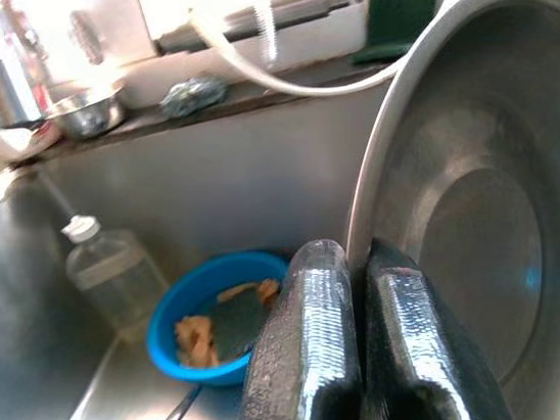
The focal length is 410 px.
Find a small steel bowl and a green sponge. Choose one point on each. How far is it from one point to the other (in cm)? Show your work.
Small steel bowl: pixel (91, 112), depth ≈ 39.0 cm
Green sponge: pixel (400, 13), depth ≈ 36.6 cm
Difference in the image plane ≈ 30.6 cm
Depth difference = 39.0 − 36.6 = 2.4 cm
Straight-line distance = √(difference in the image plane² + depth difference²) = √(30.6² + 2.4²) = 30.7 cm
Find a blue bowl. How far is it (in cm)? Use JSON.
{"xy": [190, 296], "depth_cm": 46.2}
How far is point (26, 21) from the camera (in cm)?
38.6
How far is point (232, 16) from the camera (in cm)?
34.2
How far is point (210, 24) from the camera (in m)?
0.338
